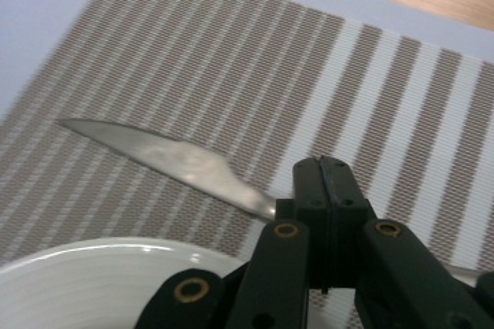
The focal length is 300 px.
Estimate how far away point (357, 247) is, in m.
0.077
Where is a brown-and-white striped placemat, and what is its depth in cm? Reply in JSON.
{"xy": [439, 103], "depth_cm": 15.6}
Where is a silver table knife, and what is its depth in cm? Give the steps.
Position in the image: (179, 159)
Opposite edges: (165, 173), (179, 141)
Size in the image = sqrt((179 - 165)^2 + (173 - 141)^2) = 35 px
Actual size: about 1.8 cm
Distance from the camera = focal length * actual size / size in the image = 300 * 1.8 / 35 = 15.4 cm
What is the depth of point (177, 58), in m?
0.171
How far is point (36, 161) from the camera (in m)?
0.155
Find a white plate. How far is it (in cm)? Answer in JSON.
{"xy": [88, 273], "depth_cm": 10.6}
